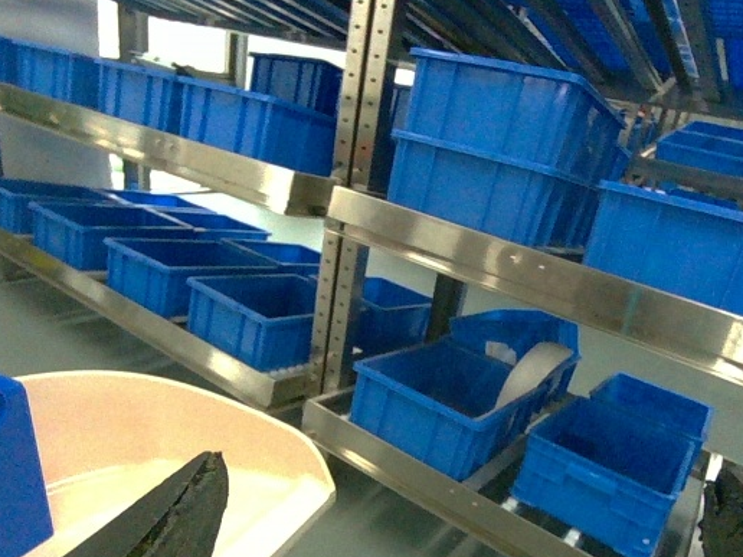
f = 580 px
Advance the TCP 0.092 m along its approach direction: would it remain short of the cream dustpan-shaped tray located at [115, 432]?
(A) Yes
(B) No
(A)
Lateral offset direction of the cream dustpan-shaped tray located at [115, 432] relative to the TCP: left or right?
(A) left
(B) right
(A)
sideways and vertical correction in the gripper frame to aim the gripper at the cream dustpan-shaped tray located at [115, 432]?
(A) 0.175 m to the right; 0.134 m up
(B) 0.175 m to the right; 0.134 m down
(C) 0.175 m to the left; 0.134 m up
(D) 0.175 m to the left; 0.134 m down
(D)
